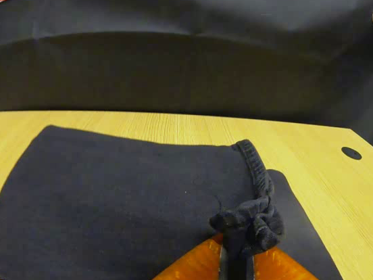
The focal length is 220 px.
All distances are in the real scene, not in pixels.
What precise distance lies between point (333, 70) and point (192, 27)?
341 mm

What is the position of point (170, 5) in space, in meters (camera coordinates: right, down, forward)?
(-0.047, -0.264, 0.313)

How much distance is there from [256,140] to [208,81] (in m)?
0.160

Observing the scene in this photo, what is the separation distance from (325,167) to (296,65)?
0.251 m

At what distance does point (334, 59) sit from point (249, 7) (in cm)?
24.7

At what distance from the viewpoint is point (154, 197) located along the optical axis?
0.207 m

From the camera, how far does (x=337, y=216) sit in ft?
0.700

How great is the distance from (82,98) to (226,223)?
0.402 metres

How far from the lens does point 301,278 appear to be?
2.91 inches

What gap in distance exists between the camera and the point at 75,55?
350 millimetres

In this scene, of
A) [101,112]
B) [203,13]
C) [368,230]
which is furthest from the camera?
[101,112]

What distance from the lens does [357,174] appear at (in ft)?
0.976

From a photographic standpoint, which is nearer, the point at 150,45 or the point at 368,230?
the point at 368,230

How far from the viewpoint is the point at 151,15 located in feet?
1.055

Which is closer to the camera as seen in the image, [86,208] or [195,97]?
[86,208]

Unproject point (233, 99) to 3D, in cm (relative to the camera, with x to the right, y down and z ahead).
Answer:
(9.5, -9.8, 43.8)

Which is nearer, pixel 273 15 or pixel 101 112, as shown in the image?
pixel 273 15

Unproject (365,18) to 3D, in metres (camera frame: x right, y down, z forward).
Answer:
(0.394, -0.354, 0.305)

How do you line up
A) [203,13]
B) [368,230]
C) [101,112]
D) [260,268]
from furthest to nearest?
[101,112] → [203,13] → [368,230] → [260,268]

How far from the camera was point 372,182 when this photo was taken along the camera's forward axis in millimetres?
275

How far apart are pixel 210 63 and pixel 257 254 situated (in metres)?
0.367

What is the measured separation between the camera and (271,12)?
320 millimetres

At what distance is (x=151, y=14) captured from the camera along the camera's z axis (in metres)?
0.321
